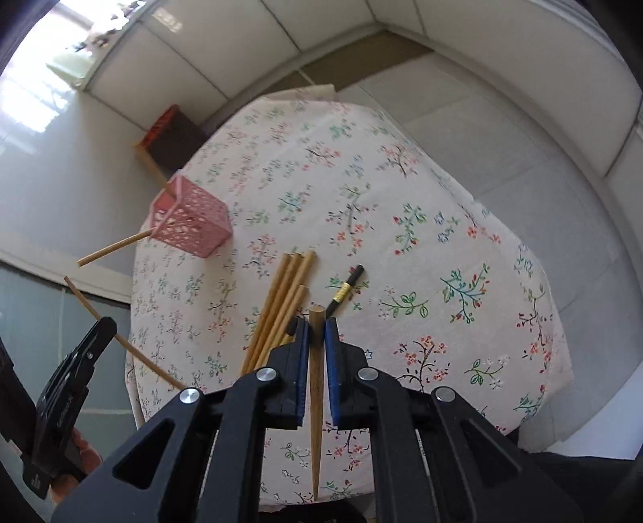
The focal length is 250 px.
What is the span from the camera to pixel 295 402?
0.065m

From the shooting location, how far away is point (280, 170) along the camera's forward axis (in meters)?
0.336

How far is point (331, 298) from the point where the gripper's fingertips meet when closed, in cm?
11.8

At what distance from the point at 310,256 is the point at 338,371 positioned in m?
0.199

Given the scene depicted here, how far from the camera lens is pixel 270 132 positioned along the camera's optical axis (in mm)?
382

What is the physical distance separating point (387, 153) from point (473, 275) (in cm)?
16.8

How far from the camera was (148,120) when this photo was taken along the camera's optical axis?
83.9cm

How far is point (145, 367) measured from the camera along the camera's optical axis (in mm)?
373

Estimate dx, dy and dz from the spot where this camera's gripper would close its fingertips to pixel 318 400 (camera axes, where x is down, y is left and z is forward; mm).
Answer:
(42, 1, 1)

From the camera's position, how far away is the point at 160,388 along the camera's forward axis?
1.104 feet

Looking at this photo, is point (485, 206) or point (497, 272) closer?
point (497, 272)

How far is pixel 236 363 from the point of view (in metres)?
0.277

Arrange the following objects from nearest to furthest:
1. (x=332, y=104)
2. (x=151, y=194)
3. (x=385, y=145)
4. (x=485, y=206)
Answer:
(x=385, y=145) < (x=332, y=104) < (x=485, y=206) < (x=151, y=194)

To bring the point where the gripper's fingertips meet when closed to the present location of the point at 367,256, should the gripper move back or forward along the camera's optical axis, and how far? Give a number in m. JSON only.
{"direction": "forward", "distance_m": 0.112}

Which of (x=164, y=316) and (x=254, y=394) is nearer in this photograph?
(x=254, y=394)

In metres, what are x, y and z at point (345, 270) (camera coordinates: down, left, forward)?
(0.005, -0.029, 0.248)

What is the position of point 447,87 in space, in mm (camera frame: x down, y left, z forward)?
(-560, -410, 545)

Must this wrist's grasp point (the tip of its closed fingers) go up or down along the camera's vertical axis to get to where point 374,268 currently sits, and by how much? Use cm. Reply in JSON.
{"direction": "up", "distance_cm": 3.4}

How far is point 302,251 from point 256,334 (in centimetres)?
10.7

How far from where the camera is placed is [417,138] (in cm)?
54.9

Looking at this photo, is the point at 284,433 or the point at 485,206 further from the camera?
the point at 485,206

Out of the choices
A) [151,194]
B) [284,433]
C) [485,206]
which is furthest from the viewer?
[151,194]

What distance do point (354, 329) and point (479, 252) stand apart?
138 mm

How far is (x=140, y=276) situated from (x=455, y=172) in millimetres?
766

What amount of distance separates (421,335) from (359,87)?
33.67 inches

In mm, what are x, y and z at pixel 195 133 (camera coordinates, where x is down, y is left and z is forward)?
(-559, 517, 849)

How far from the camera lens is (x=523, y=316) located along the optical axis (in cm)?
15.5
